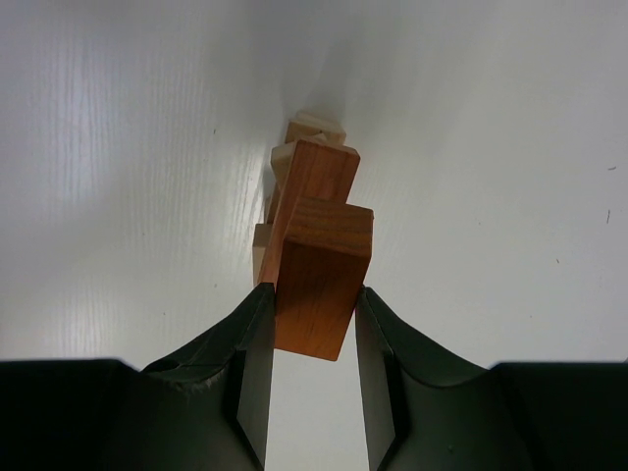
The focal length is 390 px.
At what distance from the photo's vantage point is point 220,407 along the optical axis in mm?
63

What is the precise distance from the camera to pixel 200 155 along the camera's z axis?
25.2cm

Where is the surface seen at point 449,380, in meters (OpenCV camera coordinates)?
(0.021, 0.023, 0.062)

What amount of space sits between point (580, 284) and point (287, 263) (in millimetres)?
310

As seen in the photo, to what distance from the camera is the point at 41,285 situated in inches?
11.20

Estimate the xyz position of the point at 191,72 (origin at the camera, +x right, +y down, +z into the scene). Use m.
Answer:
(-0.077, -0.100, 0.229)

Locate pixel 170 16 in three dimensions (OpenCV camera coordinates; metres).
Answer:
(-0.085, -0.126, 0.214)

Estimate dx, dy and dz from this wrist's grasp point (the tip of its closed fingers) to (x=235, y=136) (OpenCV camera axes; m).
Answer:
(-0.053, -0.088, 0.099)

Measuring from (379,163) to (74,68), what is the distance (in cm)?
19.4

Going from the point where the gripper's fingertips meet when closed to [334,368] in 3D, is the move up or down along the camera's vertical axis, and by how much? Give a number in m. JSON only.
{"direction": "down", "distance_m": 0.095}

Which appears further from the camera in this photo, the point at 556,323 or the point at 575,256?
the point at 556,323

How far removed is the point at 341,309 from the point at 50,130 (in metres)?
0.22

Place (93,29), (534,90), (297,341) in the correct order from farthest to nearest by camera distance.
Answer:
1. (534,90)
2. (93,29)
3. (297,341)

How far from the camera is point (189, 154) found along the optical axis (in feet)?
0.82

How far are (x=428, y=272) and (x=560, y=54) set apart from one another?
17.2 centimetres

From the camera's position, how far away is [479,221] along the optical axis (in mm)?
293

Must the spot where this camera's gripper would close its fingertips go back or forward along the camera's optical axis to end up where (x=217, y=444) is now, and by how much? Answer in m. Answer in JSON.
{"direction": "back", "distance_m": 0.086}

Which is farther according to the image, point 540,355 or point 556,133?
point 540,355

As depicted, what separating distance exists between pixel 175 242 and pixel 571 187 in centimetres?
29.7

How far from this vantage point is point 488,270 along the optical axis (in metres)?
0.32

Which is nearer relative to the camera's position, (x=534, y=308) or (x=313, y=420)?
(x=534, y=308)

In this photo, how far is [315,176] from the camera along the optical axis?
0.17 m

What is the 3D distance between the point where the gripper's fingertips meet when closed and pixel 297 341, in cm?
2.1

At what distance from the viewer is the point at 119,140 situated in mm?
243

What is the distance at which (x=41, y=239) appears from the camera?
26.8 cm

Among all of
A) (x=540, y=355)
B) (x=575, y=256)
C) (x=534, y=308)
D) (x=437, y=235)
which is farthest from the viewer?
(x=540, y=355)

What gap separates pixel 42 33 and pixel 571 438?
0.28m
